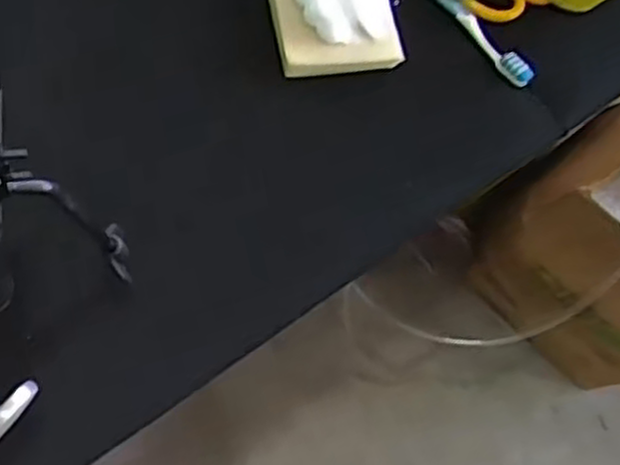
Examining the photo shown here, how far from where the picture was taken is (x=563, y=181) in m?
1.19

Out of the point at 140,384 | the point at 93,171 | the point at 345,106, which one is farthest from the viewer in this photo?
the point at 93,171

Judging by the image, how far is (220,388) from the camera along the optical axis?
4.199 ft

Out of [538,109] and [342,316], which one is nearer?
[538,109]

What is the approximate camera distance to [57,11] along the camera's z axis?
2.677 feet

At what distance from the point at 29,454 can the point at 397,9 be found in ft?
1.62

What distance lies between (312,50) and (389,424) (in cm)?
84.7

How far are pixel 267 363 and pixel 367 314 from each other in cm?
19.1

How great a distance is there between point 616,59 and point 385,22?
204 millimetres

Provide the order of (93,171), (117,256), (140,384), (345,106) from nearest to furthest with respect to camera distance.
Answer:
1. (117,256)
2. (140,384)
3. (345,106)
4. (93,171)

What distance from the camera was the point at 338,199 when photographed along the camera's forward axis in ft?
2.31

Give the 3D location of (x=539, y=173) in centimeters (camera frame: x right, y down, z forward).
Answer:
(32.4, -9.0, 123.8)

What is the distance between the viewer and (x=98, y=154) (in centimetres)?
80.9

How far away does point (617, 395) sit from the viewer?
1.43 m

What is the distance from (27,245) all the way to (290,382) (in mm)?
817

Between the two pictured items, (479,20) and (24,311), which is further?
(479,20)

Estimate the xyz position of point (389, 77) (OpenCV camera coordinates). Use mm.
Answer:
(67, -140, 717)

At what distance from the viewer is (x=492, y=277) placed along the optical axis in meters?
1.38

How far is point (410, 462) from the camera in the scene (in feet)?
4.45

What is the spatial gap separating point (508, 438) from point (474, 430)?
5.9 centimetres

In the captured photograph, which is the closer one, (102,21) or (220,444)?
(102,21)

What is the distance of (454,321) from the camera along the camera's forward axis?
1.48 m

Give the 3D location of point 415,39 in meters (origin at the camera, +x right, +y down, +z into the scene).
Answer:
(0.089, -0.174, 0.718)
